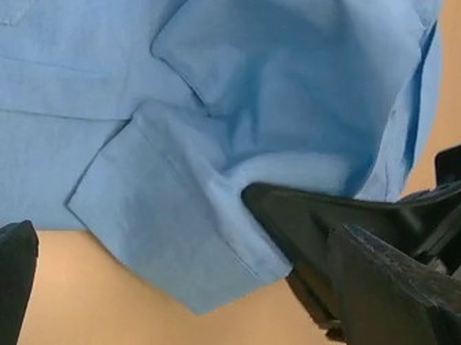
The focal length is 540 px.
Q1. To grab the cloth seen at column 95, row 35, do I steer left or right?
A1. Left

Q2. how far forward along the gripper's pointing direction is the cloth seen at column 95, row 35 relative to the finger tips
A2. Roughly 13.1 centimetres

